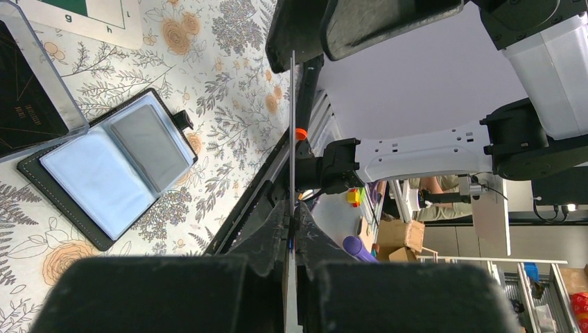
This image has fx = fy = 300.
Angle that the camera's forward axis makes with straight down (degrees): 61 degrees
